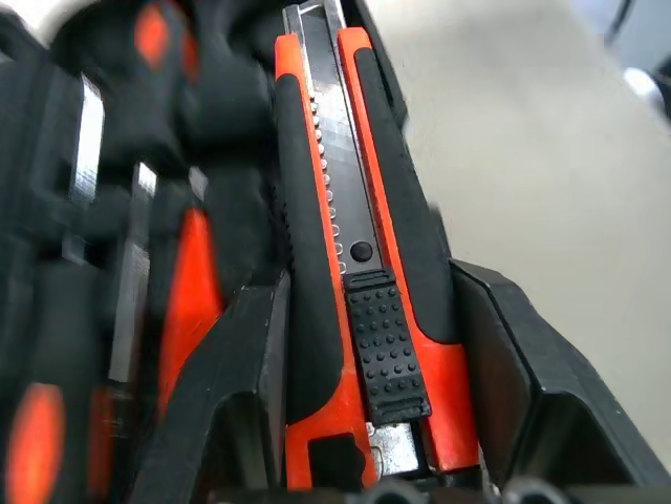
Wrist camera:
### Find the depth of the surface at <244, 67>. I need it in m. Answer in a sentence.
The camera's distance to the surface at <244, 67> comes out to 0.156 meters.

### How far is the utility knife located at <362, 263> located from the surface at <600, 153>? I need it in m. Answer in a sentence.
Measured in 3D, the distance from the utility knife located at <362, 263> to the surface at <600, 153> is 0.122 meters.

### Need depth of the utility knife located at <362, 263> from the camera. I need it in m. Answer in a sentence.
The z-distance from the camera to the utility knife located at <362, 263> is 0.101 meters.

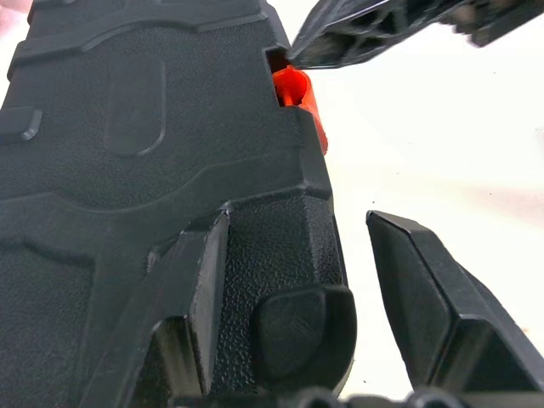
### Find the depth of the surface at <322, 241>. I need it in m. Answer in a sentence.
The camera's distance to the surface at <322, 241> comes out to 0.103 meters.

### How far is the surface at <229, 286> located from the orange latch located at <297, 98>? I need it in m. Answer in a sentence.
Measured in 3D, the distance from the surface at <229, 286> to the orange latch located at <297, 98> is 0.082 meters.

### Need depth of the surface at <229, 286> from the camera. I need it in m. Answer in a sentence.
The z-distance from the camera to the surface at <229, 286> is 0.098 meters.

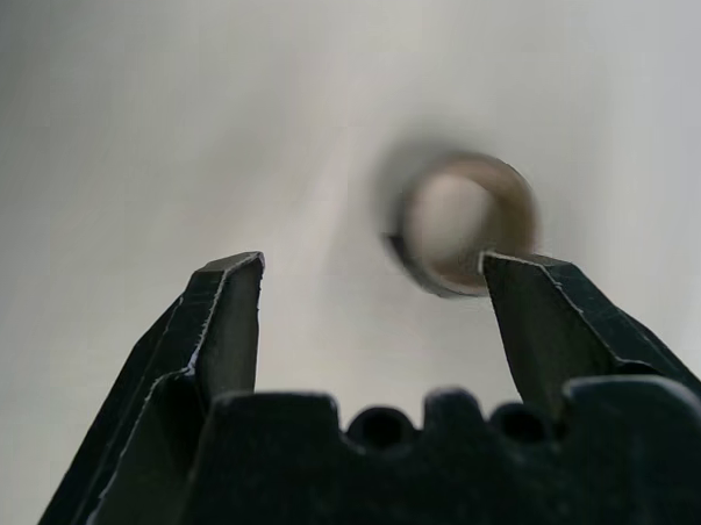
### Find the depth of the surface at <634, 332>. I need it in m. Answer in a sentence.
The camera's distance to the surface at <634, 332> comes out to 0.065 meters.

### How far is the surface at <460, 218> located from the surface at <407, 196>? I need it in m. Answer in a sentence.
Measured in 3D, the distance from the surface at <460, 218> to the surface at <407, 196> is 0.022 meters.

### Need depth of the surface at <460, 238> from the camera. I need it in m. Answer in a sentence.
The z-distance from the camera to the surface at <460, 238> is 0.167 meters.

